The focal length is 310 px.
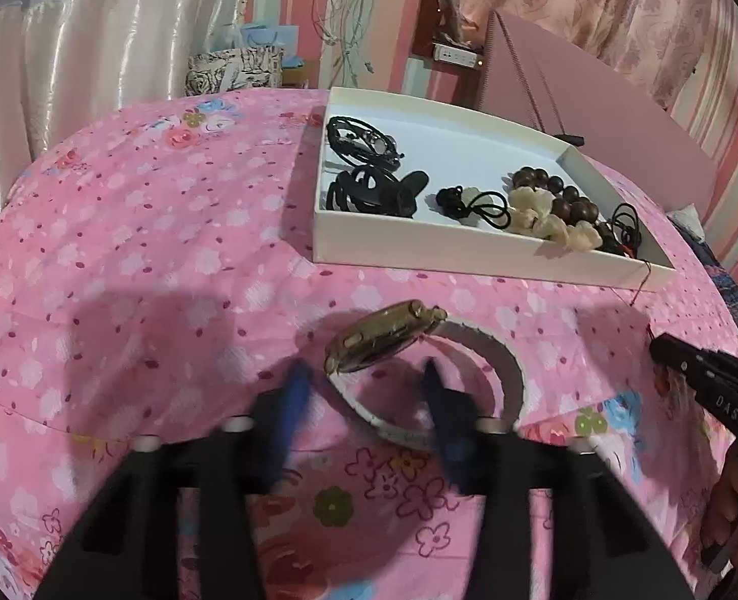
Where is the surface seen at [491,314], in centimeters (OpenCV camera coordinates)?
(6.5, 0.8, 15.9)

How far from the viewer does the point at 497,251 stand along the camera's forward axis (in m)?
0.159

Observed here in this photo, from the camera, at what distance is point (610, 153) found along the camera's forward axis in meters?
0.926

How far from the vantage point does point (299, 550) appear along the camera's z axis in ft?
0.260

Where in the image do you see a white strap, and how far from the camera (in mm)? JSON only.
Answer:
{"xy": [503, 367], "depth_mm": 121}

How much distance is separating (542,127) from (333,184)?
1095 millimetres

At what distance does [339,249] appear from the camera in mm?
154

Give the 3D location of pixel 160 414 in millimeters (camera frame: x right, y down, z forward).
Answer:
(-81, 46, 98)

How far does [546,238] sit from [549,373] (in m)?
0.074

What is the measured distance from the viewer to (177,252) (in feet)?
0.492

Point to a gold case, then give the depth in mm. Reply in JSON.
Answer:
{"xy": [381, 340], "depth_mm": 105}

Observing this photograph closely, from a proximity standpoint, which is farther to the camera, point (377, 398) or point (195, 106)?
point (195, 106)

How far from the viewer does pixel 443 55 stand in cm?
76.9

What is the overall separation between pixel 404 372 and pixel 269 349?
58 millimetres

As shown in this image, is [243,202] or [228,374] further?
[243,202]

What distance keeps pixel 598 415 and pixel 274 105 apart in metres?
0.407

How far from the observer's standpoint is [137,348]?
112 millimetres

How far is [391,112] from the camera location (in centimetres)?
30.2

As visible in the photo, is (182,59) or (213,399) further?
(182,59)
